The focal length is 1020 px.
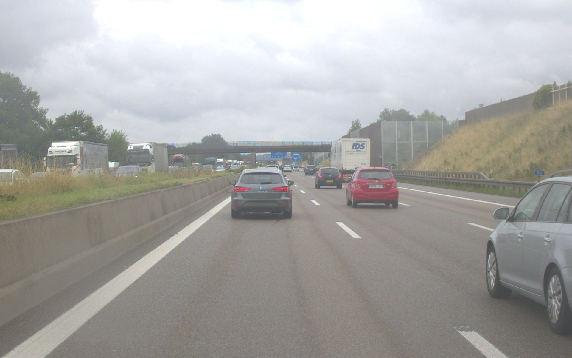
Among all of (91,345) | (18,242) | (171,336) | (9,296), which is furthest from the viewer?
(18,242)

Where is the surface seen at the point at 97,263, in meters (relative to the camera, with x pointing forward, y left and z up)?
(13.97, 2.55, -1.20)

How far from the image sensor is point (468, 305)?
37.5 ft

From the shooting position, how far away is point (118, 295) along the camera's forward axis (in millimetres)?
11880

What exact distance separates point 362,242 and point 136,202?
4496 mm

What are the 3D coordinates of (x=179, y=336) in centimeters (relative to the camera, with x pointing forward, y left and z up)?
(907, 93, -142)

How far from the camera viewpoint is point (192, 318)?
1006 centimetres

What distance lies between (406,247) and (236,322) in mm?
9622

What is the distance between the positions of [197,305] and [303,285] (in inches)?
83.4

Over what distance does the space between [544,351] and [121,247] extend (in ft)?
29.8

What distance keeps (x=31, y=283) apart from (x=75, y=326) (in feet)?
4.07

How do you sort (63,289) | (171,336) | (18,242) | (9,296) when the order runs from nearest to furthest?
(171,336) → (9,296) → (18,242) → (63,289)

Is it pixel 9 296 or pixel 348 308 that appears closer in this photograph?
pixel 9 296

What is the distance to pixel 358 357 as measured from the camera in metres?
8.10

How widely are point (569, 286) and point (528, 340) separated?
0.68 meters

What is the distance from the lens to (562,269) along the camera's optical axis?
29.3ft

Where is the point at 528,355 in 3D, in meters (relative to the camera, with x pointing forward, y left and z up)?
(8.32, -1.99, -1.46)

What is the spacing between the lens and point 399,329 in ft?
31.4

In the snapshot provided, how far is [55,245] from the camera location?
1189 centimetres

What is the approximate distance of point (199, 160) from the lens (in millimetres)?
58455

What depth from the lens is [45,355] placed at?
813 cm

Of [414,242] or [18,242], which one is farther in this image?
[414,242]

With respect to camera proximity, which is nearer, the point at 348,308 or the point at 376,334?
the point at 376,334
